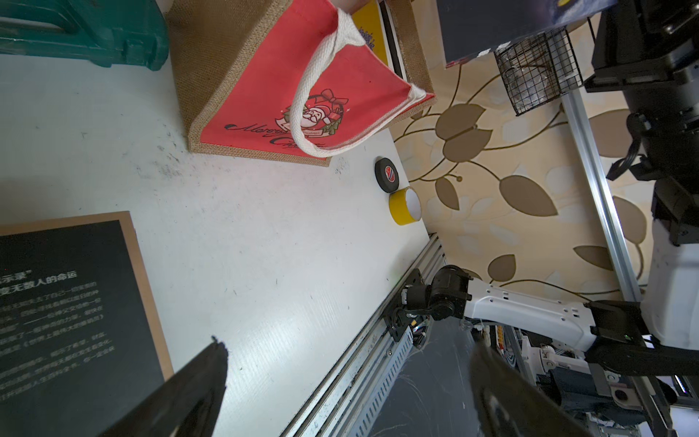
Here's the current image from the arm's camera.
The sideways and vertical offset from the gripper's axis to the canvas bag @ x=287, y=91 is 6.7 centimeters to the left and 8.3 centimeters up.
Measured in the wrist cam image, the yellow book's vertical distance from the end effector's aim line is 17.5 centimeters up.
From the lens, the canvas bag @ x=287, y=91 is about 26.9 centimeters away.
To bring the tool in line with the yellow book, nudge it right.
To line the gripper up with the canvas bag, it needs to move 6.7 centimeters to the left.
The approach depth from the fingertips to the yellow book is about 39.4 centimeters.
